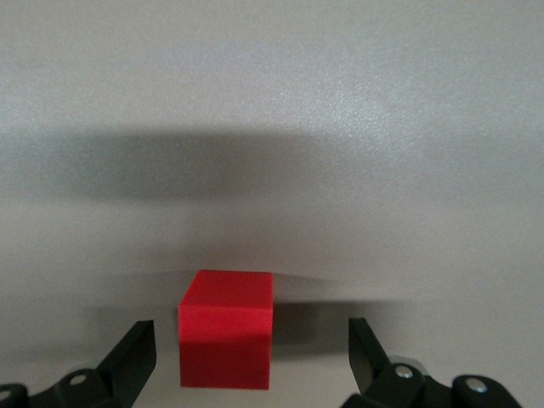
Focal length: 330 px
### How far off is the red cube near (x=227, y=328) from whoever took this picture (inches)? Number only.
4.7

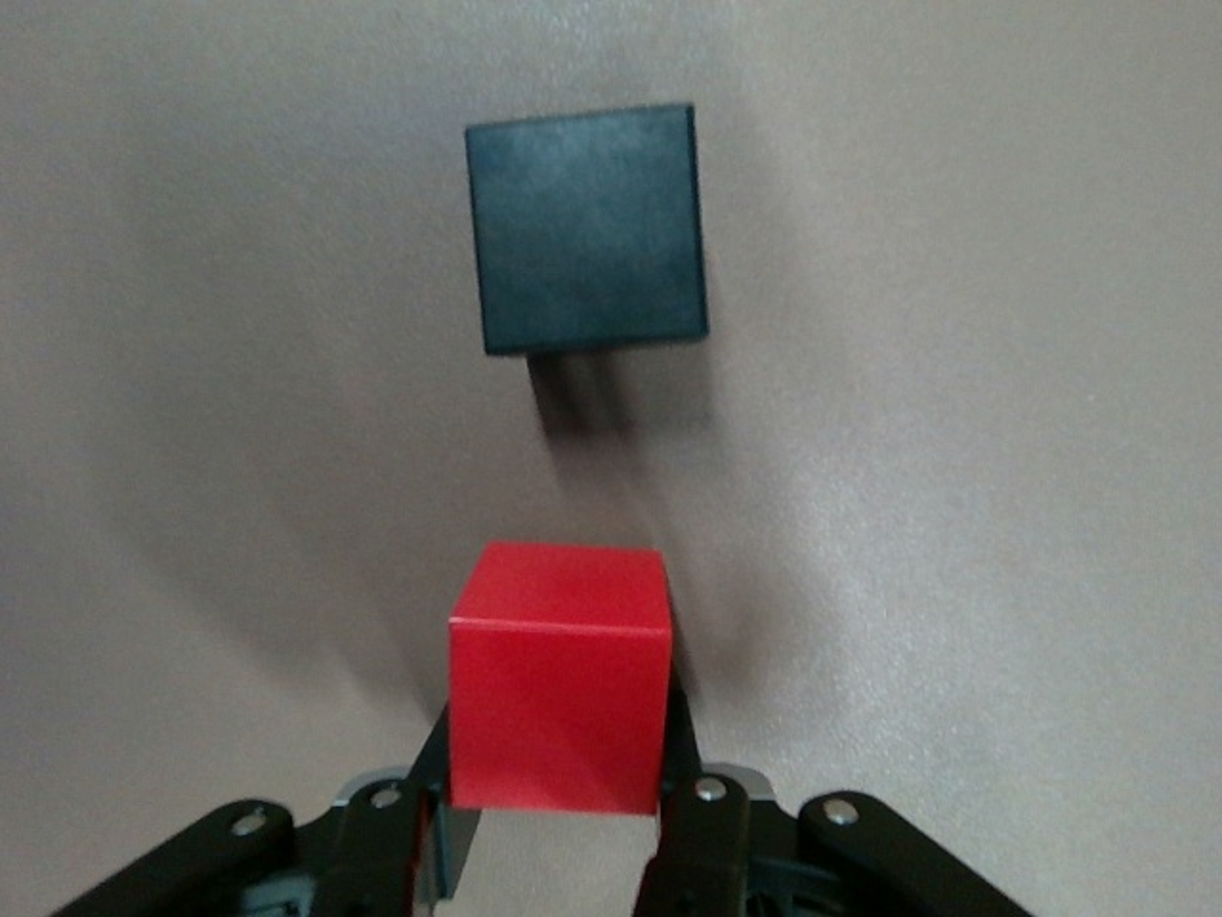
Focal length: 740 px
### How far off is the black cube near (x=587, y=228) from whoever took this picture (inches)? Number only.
4.0

